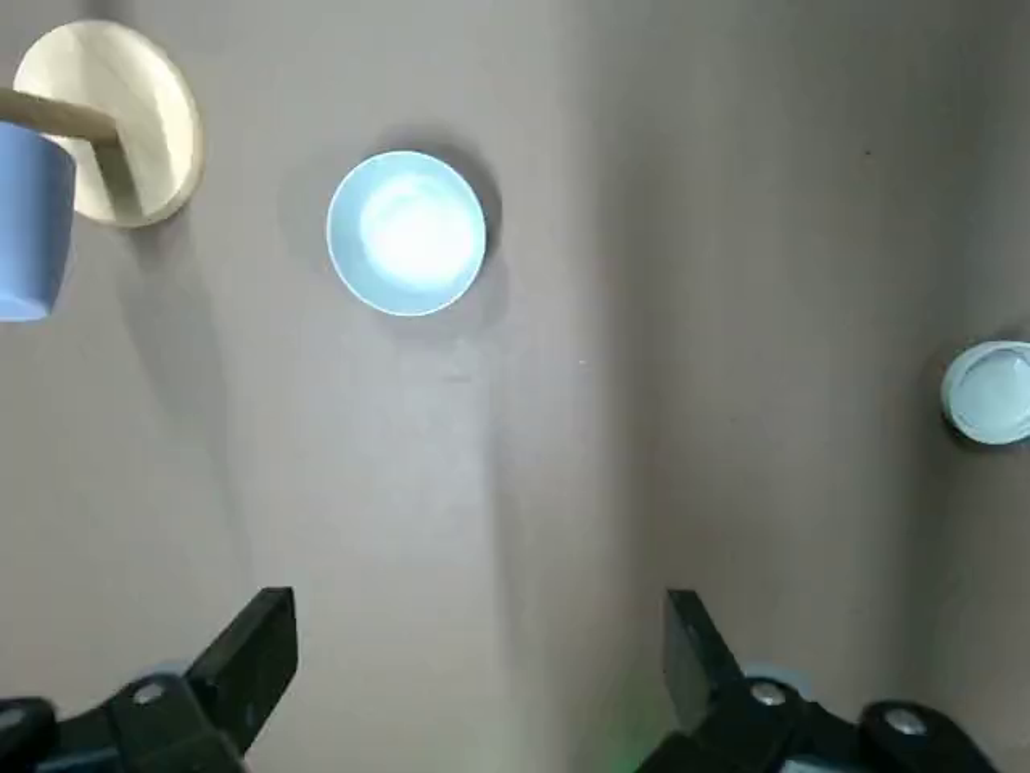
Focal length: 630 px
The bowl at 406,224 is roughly 0.12 metres across.
